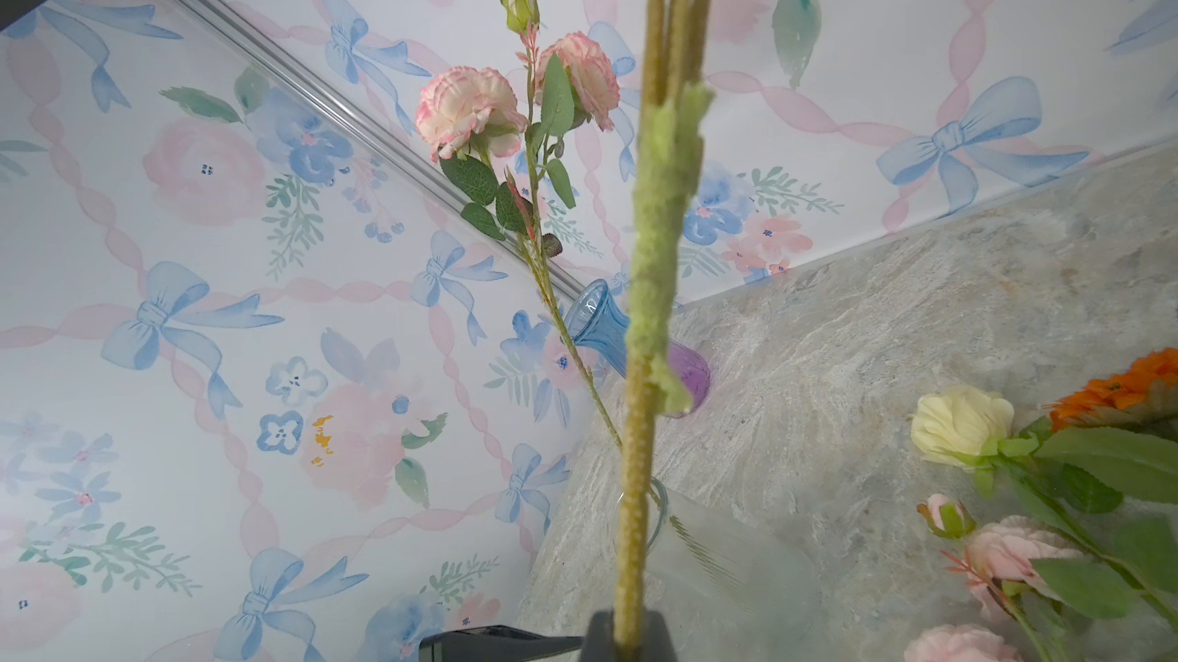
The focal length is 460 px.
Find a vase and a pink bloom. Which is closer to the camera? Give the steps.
Vase: pixel (595, 320), depth ~ 60.7 cm
Pink bloom: pixel (204, 165), depth ~ 67.9 cm
Depths: 60.7 < 67.9
Closer: vase
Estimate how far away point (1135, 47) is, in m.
0.37
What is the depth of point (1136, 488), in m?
0.29
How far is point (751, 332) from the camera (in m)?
0.70
